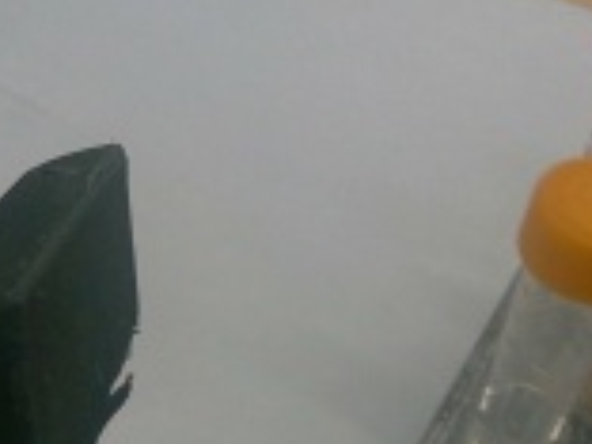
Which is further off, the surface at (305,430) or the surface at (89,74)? the surface at (89,74)
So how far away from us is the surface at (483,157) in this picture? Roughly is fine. 12 inches
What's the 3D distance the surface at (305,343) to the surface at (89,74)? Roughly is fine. 6 inches
